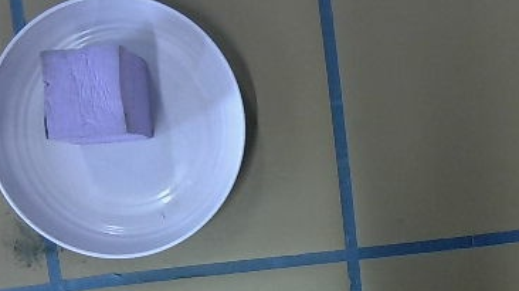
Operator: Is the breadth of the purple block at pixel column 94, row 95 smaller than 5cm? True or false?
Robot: false
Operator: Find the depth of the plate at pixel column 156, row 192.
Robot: Roughly 51.8cm.
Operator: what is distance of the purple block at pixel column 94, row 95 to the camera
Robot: 45.2cm, roughly.
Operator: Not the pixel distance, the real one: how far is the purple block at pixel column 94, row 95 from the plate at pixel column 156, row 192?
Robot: It's about 9.5cm.
